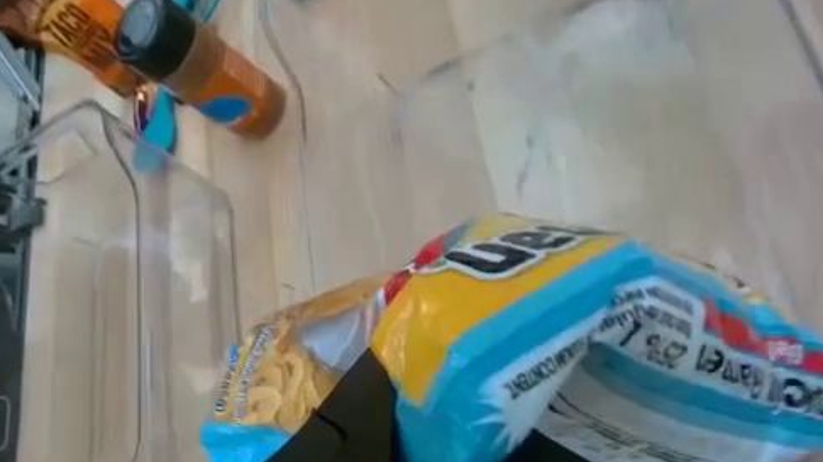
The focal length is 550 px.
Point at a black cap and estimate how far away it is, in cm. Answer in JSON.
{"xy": [156, 27], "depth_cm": 29.0}
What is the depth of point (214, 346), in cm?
35.8
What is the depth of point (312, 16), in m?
0.38
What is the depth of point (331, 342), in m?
0.12
